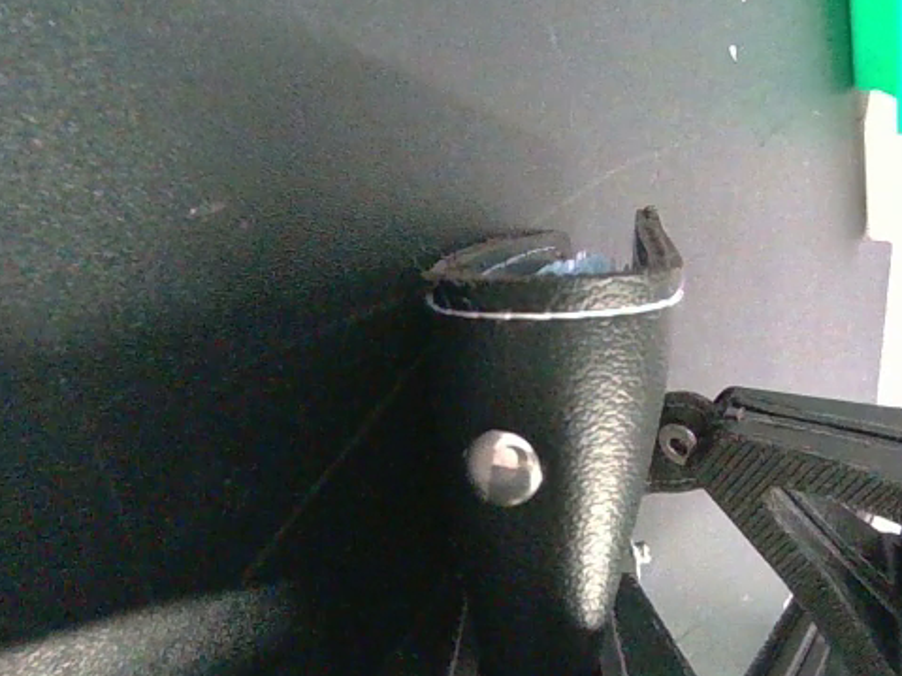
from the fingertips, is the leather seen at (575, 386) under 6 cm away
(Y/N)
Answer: Y.
